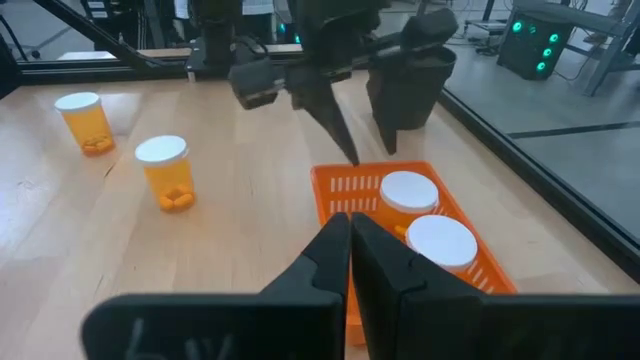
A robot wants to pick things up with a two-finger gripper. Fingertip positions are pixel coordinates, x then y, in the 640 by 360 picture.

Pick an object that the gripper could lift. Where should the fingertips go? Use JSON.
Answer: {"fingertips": [[133, 183], [202, 164]]}

